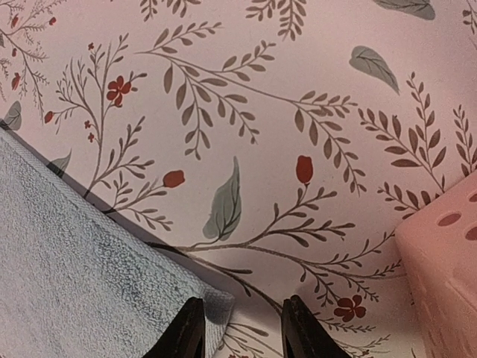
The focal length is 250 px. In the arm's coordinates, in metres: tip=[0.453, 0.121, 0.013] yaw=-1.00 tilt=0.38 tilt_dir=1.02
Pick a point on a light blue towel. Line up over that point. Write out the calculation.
Light blue towel: pixel (88, 292)
Where the gripper would land: (245, 299)
Error right in the image ≈ -0.089 m
Error up in the image ≈ -0.013 m, ignoring height (the point only appears above the landing spot because of the viewpoint)
Image right, in the arm's axes = (cos(yaw), sin(yaw)) = (cos(-1.00), sin(-1.00)) = (0.540, -0.841)
Image up, in the arm's axes = (-sin(yaw), cos(yaw)) = (0.841, 0.540)
Move = error right × image right + error up × image up = -0.089 × (0.540, -0.841) + (-0.013) × (0.841, 0.540) = (-0.059, 0.068) m
Target = tip + move = (0.453, 0.121) + (-0.059, 0.068) = (0.394, 0.189) m
Length of the move = √((-0.059)² + 0.068²) = 0.090 m
Lined up already (within 0.02 m)? 0.090 ≥ 0.02, so no
